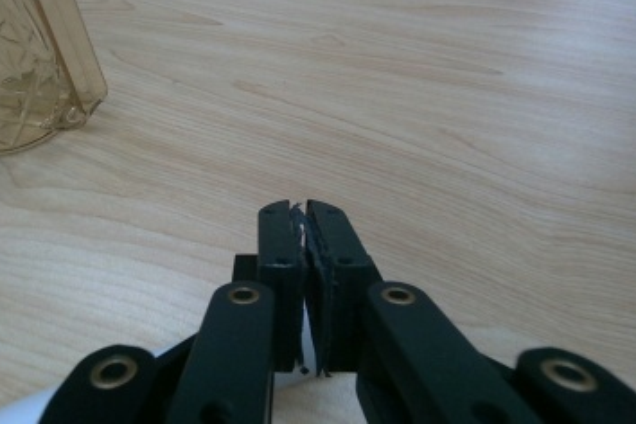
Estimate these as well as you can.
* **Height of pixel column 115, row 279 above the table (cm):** 0.0
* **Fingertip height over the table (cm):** 5.1
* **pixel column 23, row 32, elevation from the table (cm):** 5.3
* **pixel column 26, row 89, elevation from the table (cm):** 3.1
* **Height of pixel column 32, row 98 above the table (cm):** 2.6
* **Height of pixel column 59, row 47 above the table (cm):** 4.4
